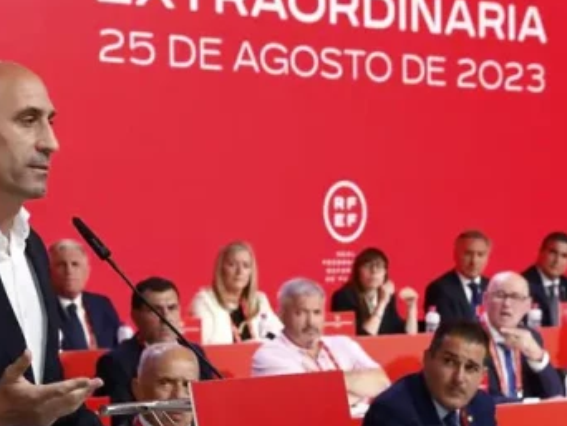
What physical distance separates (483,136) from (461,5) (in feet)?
2.97

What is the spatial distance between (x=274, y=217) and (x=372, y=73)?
1.22 m

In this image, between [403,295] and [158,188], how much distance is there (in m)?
1.61

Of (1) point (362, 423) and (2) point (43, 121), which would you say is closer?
(2) point (43, 121)

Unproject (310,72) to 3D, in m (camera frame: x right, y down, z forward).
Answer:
(0.17, -0.89, 9.27)

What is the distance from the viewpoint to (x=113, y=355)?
18.8 feet

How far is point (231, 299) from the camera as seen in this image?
7.50 metres

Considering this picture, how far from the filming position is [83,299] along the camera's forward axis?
7586 mm

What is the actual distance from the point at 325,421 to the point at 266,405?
15 centimetres

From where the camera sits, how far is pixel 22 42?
813cm

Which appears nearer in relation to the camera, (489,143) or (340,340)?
(340,340)

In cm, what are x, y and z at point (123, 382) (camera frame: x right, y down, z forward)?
(-62, 66, 562)

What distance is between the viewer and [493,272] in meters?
9.92

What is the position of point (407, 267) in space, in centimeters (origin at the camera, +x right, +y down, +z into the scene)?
(82, 37, 970)

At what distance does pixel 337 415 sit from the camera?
213 cm

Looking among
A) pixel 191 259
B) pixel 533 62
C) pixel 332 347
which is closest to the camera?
pixel 332 347

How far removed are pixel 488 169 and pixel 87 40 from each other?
3.14 metres

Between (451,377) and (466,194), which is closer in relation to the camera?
(451,377)

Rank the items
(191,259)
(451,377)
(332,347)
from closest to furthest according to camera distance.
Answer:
(451,377) < (332,347) < (191,259)

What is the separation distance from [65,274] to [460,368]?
366 cm

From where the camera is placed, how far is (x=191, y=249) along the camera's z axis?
872cm

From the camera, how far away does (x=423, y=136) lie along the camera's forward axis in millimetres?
9780

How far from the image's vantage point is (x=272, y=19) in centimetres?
908
